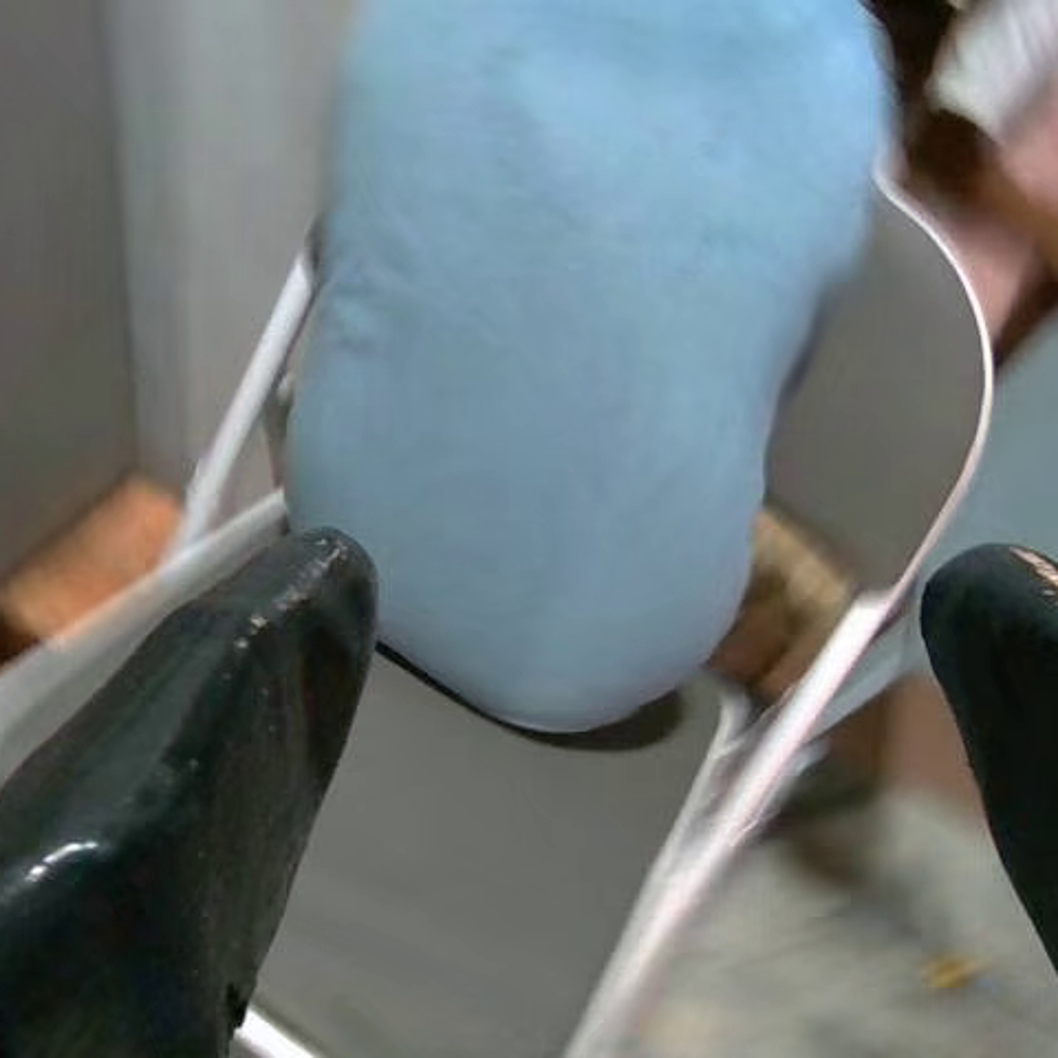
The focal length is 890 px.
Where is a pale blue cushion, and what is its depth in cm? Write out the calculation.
Location: (569, 329)
Edges: (318, 303), (783, 380)
Size in pixels = √((783 - 318)² + (380 - 303)²) = 471 px
Actual size ≈ 25.2 cm
Distance = focal length · actual size / size in pixels = 890 · 25.2 / 471 = 47.6 cm
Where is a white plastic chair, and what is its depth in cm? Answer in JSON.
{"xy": [836, 508], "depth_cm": 49.4}
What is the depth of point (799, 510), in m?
0.49
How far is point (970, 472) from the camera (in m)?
0.49
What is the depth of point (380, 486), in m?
0.50
